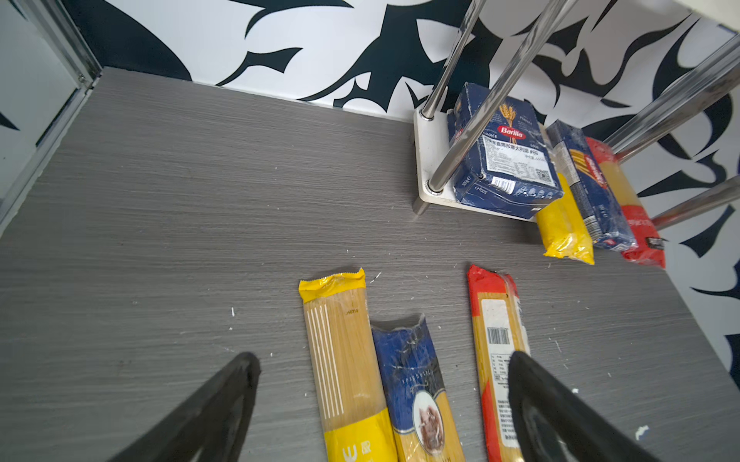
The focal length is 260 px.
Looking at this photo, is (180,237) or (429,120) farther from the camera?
(429,120)

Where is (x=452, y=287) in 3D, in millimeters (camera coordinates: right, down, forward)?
(117, 98, 413)

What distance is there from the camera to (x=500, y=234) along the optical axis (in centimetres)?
49.1

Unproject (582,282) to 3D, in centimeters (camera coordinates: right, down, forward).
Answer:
(38.4, 11.0, 49.0)

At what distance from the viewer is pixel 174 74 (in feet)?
1.56

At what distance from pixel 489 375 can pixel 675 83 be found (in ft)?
2.57

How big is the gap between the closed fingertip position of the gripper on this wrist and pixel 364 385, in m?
0.23

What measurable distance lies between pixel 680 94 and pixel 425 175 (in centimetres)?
68.4

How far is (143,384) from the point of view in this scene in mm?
263

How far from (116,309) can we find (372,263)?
302mm

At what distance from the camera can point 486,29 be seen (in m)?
0.47

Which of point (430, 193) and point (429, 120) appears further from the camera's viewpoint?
point (429, 120)

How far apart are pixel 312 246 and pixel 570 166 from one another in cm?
49.7

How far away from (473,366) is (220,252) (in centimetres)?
37.6

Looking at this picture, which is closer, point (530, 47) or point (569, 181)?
point (530, 47)

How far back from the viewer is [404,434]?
0.918ft

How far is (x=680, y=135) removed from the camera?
61.2 cm

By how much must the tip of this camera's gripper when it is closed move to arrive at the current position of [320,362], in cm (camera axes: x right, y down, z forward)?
(-6.6, 10.1, 20.3)

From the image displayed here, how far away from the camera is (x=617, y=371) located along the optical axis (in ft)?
1.38

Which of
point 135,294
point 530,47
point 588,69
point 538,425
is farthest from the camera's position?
point 588,69

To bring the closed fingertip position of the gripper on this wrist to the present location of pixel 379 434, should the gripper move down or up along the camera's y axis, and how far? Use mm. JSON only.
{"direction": "down", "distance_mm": 151}

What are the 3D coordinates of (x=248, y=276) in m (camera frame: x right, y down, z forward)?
(-0.170, 0.068, 0.336)

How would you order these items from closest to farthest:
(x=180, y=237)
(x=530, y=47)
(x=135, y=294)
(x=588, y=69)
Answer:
(x=530, y=47)
(x=135, y=294)
(x=180, y=237)
(x=588, y=69)

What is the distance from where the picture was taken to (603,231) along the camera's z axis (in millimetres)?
425

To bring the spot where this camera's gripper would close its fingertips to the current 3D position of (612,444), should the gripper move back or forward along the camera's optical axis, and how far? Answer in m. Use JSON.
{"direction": "back", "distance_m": 0.042}

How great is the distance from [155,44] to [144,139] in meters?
0.17

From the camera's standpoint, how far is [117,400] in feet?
0.83
